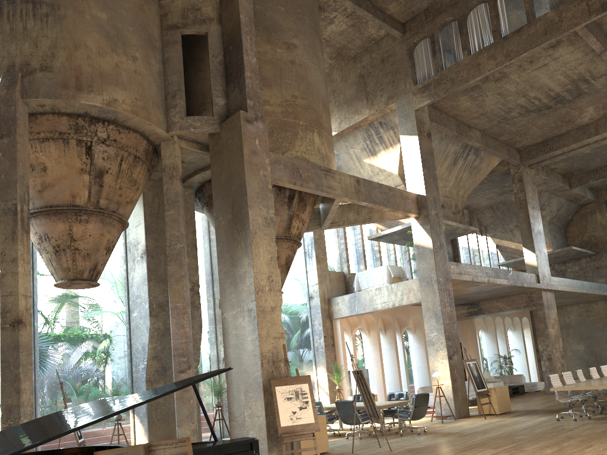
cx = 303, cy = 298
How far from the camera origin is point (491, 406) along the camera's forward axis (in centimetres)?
1403

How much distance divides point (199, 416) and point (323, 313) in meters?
6.64

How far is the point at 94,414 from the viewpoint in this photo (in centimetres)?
224

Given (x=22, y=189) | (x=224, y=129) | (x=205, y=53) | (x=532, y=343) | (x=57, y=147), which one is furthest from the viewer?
(x=532, y=343)

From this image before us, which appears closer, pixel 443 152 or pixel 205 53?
pixel 205 53

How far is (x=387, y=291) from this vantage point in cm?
1604

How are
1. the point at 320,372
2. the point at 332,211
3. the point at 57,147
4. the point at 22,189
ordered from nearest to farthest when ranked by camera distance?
the point at 22,189, the point at 57,147, the point at 332,211, the point at 320,372

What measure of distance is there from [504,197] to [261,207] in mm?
18117

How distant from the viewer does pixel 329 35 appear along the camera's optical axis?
618 inches

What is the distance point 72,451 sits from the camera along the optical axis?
285 cm

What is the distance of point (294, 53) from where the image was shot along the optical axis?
1243cm

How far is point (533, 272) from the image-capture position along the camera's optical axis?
64.6 feet

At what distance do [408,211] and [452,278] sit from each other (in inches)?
92.3

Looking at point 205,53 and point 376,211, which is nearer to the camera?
point 205,53

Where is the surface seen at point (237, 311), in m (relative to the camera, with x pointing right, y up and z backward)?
(-1.19, -0.24, -9.47)

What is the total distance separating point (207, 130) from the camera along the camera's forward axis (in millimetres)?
9993

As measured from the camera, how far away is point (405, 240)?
64.3 feet

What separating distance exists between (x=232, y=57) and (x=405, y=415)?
8.33 metres

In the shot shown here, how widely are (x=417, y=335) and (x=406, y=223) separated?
16.8 feet

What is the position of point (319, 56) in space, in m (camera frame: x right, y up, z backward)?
(0.40, 6.15, -13.27)

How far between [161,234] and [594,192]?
23257 millimetres

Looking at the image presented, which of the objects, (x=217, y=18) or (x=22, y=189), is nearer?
(x=22, y=189)

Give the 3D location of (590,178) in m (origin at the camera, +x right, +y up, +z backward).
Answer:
(12.87, 5.37, -23.34)
